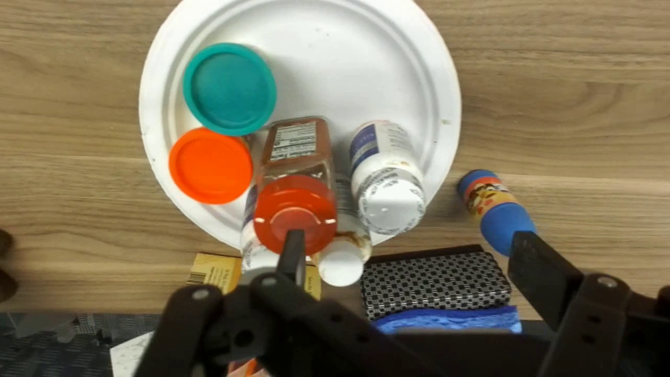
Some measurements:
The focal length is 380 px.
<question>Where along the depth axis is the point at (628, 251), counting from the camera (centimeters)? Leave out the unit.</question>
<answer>36.1</answer>
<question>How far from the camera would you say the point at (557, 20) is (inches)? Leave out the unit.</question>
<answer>9.9</answer>
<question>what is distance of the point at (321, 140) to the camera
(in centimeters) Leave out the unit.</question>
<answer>24.2</answer>
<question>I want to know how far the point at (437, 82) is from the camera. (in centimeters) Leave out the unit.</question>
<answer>25.2</answer>
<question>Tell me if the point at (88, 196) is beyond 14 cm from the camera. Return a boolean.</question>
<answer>True</answer>
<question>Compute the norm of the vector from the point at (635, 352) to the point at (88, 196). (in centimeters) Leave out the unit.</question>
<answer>34.7</answer>
